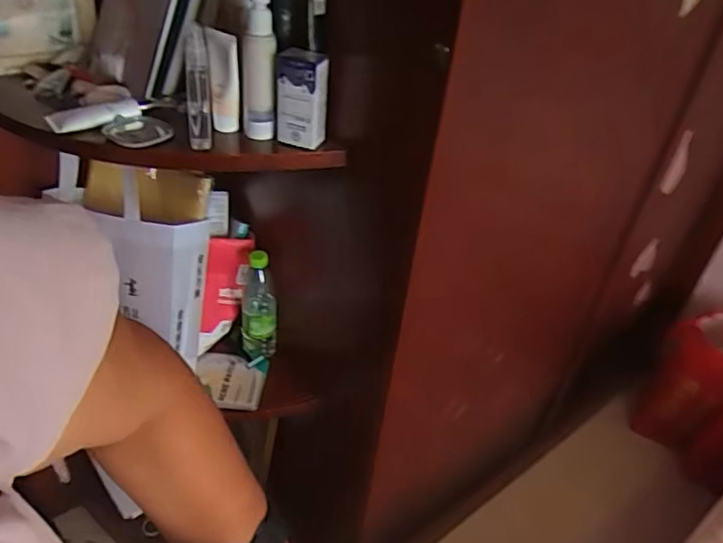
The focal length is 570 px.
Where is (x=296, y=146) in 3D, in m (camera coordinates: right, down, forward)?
(-0.083, -0.160, 0.725)

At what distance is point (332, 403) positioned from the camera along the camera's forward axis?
109.5 centimetres

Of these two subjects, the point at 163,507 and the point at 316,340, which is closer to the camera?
the point at 163,507

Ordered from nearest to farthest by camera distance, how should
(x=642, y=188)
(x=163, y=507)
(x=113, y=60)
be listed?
(x=163, y=507), (x=113, y=60), (x=642, y=188)

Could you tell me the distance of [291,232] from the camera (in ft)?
3.411

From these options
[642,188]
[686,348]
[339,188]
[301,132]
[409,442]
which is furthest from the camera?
[686,348]

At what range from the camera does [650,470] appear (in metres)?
1.772

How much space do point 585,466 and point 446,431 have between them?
3.262 ft

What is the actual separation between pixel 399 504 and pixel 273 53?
2.992ft

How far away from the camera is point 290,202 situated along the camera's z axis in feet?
3.299

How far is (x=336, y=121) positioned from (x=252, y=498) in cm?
54.7

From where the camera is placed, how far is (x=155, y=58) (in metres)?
0.780

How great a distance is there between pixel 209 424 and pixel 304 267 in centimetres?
69.2

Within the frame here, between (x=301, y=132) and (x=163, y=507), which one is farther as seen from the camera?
(x=301, y=132)

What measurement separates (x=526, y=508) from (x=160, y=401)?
1.825 metres

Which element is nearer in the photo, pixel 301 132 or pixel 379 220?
pixel 301 132

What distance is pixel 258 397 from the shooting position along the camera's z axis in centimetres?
103.6

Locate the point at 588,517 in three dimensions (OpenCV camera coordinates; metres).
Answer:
(0.729, 0.788, 1.814)

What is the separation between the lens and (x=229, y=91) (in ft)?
2.332

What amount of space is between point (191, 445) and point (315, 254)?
69.5cm

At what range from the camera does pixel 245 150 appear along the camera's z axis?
2.403 ft

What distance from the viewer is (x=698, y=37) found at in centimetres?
97.4

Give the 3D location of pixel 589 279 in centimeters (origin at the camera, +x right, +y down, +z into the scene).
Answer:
(49.9, 1.8, 123.8)
